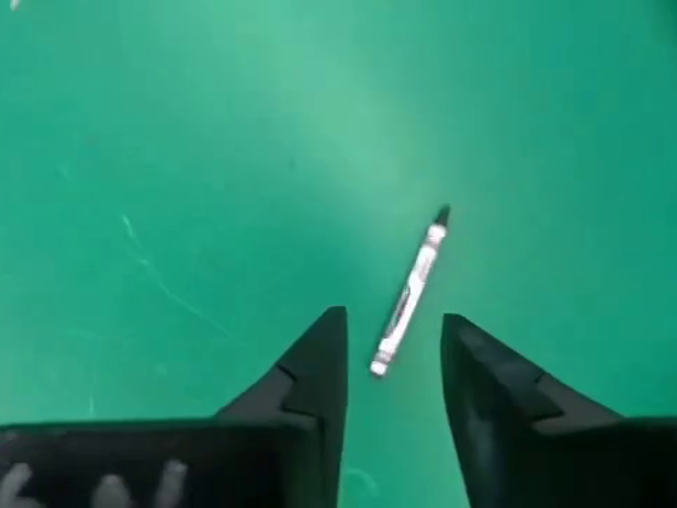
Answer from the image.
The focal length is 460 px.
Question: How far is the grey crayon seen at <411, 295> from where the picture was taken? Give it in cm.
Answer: Roughly 21.3 centimeters

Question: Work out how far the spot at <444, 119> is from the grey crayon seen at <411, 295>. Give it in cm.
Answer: Roughly 8.3 centimeters

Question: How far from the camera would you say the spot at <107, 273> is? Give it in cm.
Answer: Roughly 22.2 centimeters

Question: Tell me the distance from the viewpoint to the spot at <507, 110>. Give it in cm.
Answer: Roughly 20.9 centimeters

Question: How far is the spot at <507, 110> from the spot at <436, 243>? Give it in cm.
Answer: Roughly 6.9 centimeters

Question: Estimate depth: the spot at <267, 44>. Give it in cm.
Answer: Roughly 21.6 centimeters

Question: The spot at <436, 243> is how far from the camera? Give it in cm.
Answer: Roughly 21.2 centimeters

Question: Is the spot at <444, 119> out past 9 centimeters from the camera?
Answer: Yep

